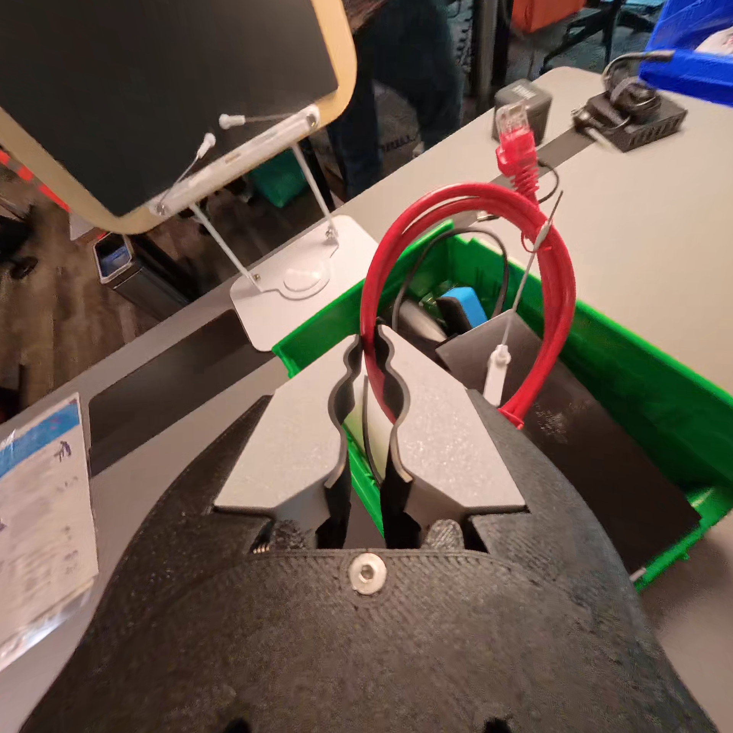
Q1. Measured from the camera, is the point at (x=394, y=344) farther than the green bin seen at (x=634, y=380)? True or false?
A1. false

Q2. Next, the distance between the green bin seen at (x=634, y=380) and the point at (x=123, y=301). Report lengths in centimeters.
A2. 262.8

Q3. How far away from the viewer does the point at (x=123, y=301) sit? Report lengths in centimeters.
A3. 206.1

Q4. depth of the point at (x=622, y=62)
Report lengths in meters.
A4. 0.408

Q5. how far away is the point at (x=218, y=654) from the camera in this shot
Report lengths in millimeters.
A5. 42

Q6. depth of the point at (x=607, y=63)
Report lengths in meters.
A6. 1.740

